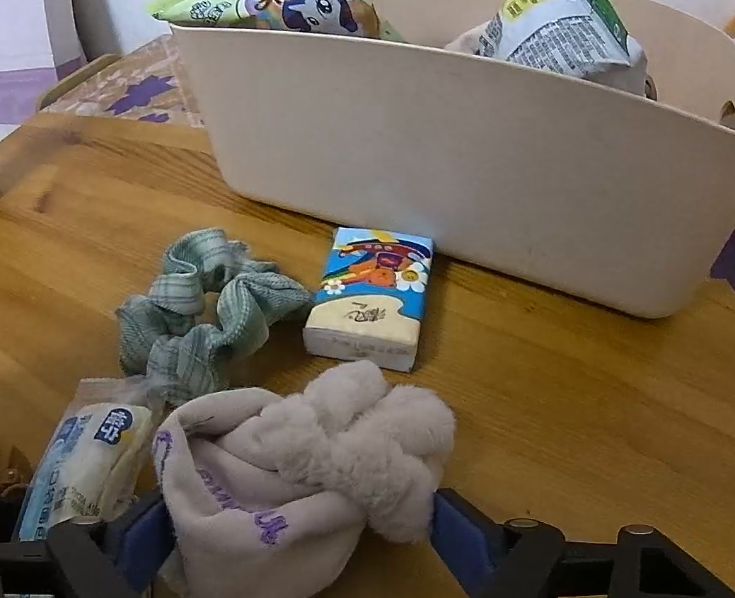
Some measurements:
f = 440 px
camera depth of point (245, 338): 148mm
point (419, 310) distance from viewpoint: 163mm
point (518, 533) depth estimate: 84mm
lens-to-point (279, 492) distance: 107mm
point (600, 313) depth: 182mm
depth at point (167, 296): 152mm
